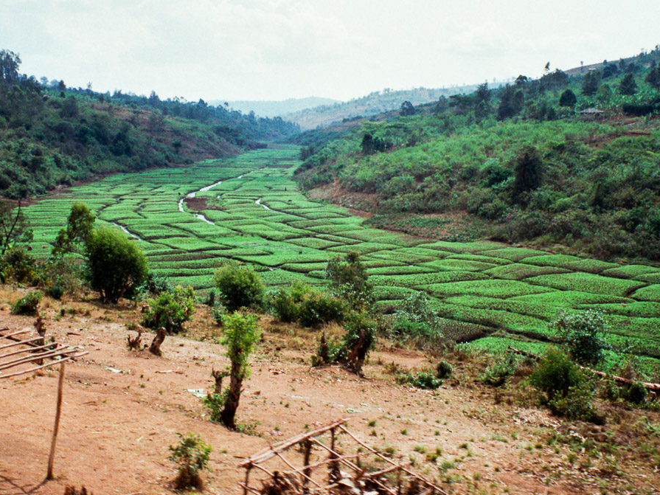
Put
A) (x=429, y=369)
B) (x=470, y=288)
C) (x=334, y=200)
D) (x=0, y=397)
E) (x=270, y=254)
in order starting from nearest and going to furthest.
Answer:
(x=0, y=397) < (x=429, y=369) < (x=470, y=288) < (x=270, y=254) < (x=334, y=200)

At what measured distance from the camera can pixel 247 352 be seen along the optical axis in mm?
11749

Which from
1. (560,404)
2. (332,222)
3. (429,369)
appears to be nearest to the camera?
(560,404)

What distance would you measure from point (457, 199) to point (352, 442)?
5094 cm

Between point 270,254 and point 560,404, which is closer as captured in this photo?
point 560,404

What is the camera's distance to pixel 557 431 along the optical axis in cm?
1333

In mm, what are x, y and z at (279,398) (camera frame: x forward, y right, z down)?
(14528, -1364, 4027)

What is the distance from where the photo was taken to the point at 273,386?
15644mm

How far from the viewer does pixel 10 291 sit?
23.4m

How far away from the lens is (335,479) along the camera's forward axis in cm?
847

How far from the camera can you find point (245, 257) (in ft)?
143

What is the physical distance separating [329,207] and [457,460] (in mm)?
60295

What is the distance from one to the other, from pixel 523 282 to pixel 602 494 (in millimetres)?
28324

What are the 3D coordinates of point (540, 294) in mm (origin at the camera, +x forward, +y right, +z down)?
(33726, 12883, 2874)

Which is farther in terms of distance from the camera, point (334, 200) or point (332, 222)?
point (334, 200)

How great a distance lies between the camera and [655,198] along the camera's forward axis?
46.5 meters

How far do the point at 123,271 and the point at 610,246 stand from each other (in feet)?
120

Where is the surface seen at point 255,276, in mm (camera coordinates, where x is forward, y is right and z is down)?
(28154, -3890, 1494)

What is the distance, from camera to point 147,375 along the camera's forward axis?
15.0 m

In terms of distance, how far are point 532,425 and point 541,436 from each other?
1.00m

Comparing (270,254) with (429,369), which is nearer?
(429,369)

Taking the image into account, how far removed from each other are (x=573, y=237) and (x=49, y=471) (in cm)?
4574

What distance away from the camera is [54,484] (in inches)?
334
